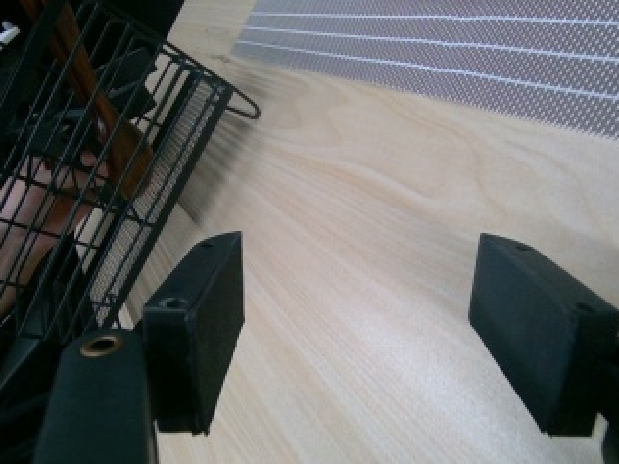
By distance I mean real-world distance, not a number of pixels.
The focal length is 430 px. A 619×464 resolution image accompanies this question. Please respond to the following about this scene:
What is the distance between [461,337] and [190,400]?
104 mm

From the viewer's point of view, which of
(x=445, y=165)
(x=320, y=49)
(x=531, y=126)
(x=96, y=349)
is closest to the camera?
(x=96, y=349)

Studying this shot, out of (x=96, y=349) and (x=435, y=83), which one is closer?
(x=96, y=349)

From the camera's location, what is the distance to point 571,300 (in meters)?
0.069

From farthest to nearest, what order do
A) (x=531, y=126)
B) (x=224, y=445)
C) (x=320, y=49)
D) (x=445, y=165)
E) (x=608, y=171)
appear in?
1. (x=320, y=49)
2. (x=224, y=445)
3. (x=445, y=165)
4. (x=531, y=126)
5. (x=608, y=171)

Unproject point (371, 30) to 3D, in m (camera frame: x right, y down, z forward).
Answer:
(0.034, -0.112, 0.234)

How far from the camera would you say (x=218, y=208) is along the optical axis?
11.63 inches

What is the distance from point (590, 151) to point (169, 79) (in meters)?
0.427

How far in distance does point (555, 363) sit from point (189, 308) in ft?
0.202

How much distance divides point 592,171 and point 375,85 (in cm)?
11.7

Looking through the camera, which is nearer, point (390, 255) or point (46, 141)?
point (390, 255)

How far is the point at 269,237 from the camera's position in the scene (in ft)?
0.800

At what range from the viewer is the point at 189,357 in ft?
0.232

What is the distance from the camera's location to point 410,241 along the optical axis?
6.86 inches

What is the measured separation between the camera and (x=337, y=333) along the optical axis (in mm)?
186

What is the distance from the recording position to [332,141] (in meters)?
0.229

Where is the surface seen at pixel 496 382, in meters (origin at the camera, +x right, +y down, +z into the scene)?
(0.060, 0.048, 0.134)

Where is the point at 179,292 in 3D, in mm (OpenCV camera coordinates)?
(-23, 11, 75)

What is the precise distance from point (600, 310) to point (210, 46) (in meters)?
0.411

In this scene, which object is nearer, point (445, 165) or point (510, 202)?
point (510, 202)

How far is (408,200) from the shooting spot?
0.181 meters

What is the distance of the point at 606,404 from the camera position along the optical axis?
2.61 inches

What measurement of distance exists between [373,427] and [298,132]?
0.167 meters
